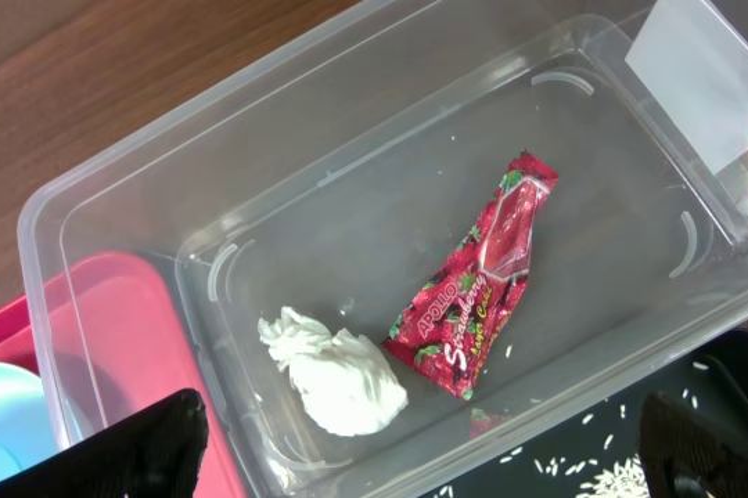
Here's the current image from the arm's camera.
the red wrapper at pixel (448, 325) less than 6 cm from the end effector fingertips No.
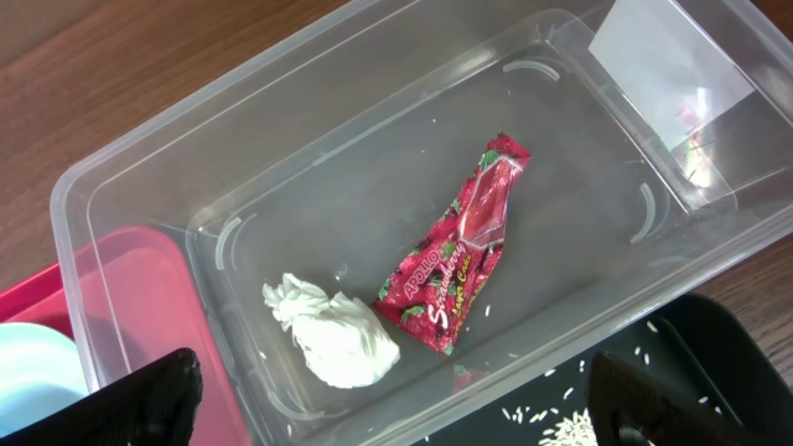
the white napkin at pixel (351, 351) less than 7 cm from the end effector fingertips No.
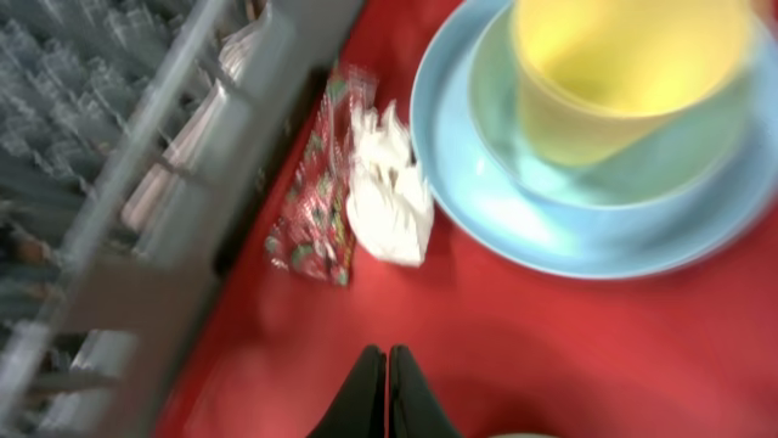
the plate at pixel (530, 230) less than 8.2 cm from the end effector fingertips No.
